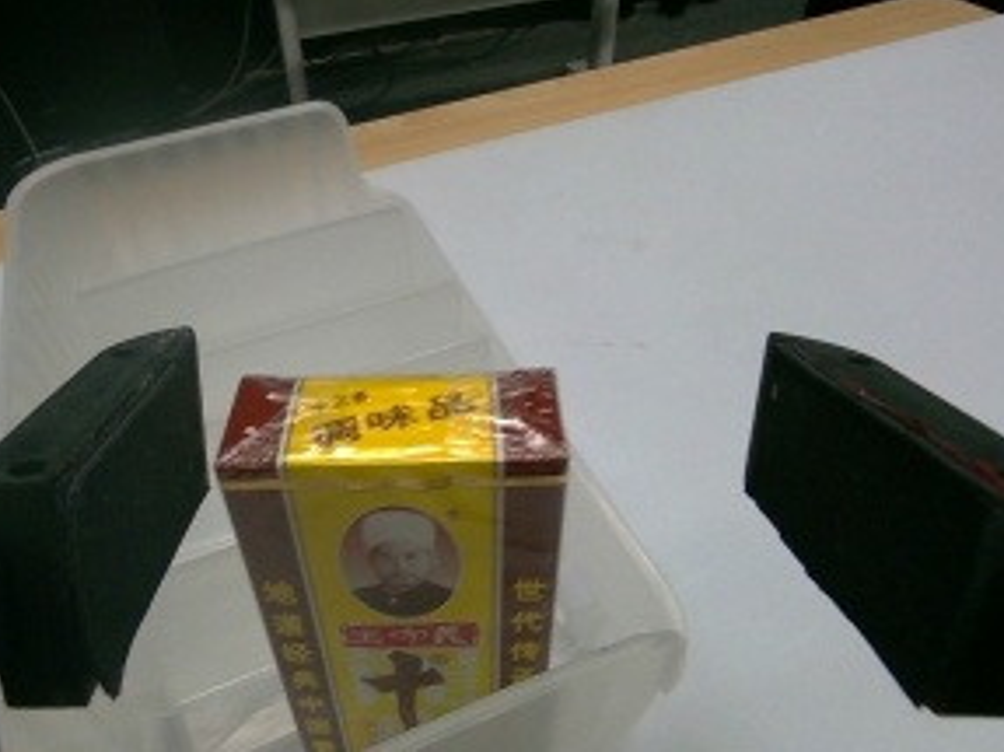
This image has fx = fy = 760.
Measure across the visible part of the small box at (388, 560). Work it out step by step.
Physical span ≈ 5.8 cm
Edge pixels: (245, 564), (556, 556)
Span in pixels = √((556 − 245)² + (564 − 556)²) = 311 px
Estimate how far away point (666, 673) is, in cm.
15.1
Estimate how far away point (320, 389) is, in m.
0.139
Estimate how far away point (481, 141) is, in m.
0.479
